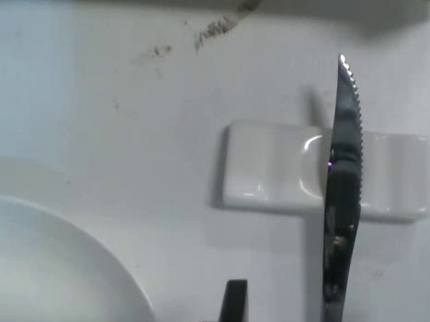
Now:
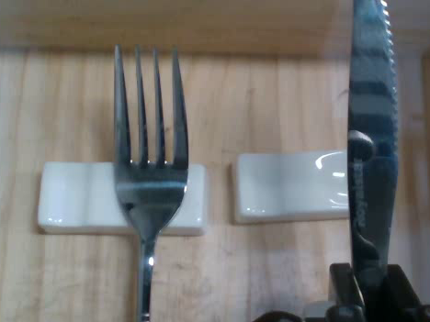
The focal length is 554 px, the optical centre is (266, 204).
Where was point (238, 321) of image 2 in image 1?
out of view
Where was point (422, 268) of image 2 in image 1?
out of view
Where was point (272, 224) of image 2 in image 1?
out of view
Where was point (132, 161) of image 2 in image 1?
out of view
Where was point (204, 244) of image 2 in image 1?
out of view
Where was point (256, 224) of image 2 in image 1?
out of view
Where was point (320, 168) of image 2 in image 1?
out of view
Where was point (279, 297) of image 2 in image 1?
out of view
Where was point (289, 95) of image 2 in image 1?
out of view
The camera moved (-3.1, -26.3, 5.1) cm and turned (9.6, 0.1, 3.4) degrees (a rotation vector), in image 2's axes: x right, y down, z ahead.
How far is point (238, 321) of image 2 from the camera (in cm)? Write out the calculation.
In image 1: out of view, so can't triangulate
Depth ≈ 26.0 cm
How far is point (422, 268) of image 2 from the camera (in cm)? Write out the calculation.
In image 1: out of view, so can't triangulate
Depth ≈ 27.2 cm
